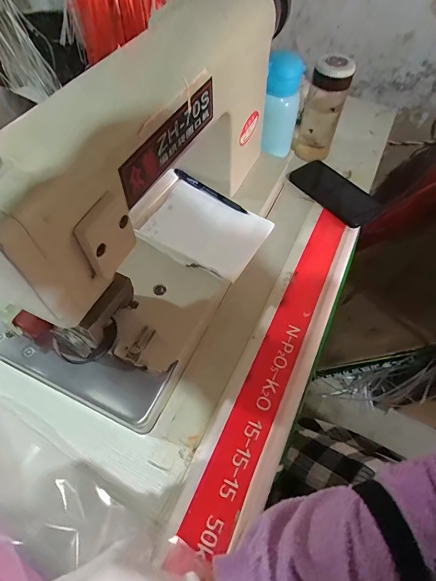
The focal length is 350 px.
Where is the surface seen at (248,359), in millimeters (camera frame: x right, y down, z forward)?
(41, 92, 469)

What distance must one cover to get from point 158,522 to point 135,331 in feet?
0.69

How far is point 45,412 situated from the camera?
436 mm

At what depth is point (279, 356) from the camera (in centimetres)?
47.3

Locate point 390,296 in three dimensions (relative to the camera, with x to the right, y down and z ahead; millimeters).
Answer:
(506, 18, 1029)

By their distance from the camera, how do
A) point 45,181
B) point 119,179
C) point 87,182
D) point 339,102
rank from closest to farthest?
point 45,181, point 87,182, point 119,179, point 339,102

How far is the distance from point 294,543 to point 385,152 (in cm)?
97.5

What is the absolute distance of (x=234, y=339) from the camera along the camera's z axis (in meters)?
0.48

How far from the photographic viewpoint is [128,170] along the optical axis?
0.29 m

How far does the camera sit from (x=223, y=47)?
0.52m

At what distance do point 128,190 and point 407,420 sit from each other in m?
1.15

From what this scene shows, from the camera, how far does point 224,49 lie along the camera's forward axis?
51.6cm

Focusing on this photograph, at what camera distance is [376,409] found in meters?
1.10

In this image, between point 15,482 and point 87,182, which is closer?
point 87,182

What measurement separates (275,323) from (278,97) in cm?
40.4

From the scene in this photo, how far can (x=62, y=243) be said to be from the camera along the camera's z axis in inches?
9.97

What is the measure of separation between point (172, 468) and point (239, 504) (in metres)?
0.08

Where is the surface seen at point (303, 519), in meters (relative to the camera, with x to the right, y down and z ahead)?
(0.068, 0.183, 0.279)

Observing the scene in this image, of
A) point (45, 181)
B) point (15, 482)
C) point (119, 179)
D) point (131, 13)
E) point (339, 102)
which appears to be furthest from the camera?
point (131, 13)

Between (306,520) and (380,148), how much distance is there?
711mm

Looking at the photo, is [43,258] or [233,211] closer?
[43,258]

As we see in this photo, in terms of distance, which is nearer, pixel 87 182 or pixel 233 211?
pixel 87 182

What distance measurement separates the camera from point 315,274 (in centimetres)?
55.0
